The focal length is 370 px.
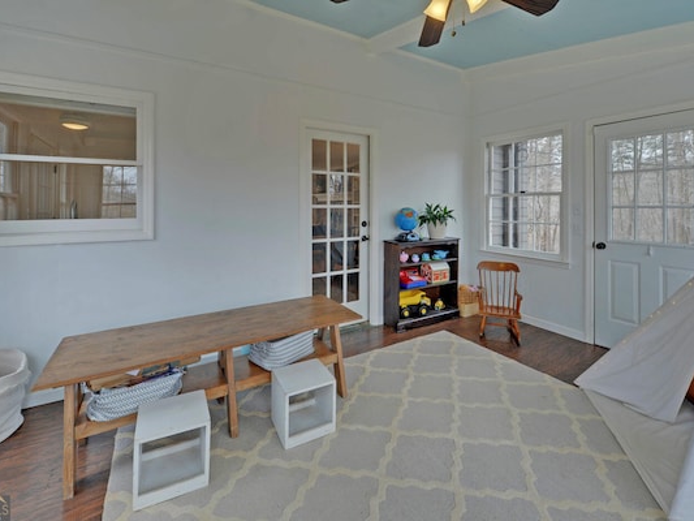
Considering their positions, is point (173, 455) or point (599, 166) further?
point (599, 166)

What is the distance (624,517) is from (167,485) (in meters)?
1.98

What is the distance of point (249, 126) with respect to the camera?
315 cm

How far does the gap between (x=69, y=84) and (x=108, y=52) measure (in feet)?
1.14

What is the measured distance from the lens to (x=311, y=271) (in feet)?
12.0

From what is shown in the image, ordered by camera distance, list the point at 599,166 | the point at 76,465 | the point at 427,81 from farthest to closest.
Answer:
the point at 427,81, the point at 599,166, the point at 76,465

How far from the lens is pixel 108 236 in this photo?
267 centimetres

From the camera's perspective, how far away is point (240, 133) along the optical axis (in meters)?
3.11

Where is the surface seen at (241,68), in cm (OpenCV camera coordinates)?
(-87, -159, 307)

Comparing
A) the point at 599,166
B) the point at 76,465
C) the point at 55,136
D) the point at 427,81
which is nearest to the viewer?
the point at 76,465

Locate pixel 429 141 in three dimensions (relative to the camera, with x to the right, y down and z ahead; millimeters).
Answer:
(963, -1399, 4327)

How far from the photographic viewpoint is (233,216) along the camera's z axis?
3.13m

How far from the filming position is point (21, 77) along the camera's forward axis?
7.72 feet

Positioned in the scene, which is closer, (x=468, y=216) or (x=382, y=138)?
(x=382, y=138)

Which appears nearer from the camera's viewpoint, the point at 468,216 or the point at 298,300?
the point at 298,300

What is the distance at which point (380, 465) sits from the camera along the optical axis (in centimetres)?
186

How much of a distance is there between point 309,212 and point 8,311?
2290mm

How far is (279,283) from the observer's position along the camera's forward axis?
341 centimetres

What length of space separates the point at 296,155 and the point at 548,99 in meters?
2.67

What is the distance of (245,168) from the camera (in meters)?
3.15

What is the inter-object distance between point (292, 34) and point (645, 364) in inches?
145

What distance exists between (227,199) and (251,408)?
1658 mm

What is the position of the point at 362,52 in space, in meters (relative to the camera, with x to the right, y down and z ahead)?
(0.16, -2.10, 3.73)
